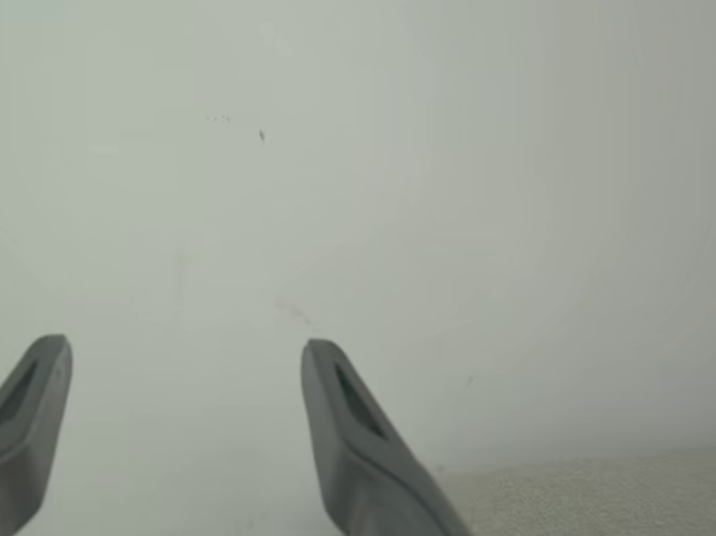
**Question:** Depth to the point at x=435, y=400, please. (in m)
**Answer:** 0.599m

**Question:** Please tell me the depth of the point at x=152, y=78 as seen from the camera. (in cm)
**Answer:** 48.1cm

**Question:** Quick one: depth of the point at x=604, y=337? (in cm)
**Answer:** 61.2cm

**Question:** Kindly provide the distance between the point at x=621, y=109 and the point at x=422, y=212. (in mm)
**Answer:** 175mm

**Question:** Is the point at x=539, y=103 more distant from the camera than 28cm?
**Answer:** Yes

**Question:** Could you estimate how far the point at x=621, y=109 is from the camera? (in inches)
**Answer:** 22.1in

